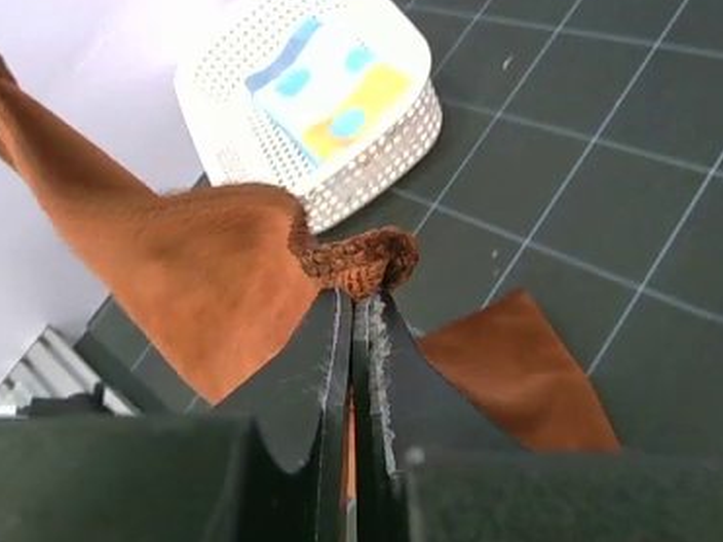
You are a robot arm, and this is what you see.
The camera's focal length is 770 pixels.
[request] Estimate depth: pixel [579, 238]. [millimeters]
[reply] 597 millimeters, roughly.
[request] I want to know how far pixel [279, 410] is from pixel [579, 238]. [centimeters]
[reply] Straight line: 54.2 centimeters.
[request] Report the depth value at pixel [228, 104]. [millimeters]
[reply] It's roughly 900 millimeters from the lens.
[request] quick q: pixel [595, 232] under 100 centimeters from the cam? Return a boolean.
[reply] True
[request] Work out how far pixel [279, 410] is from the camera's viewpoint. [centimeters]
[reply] Maybe 8.7 centimeters.
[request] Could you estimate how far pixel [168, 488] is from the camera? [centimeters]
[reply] Its depth is about 3.3 centimeters.
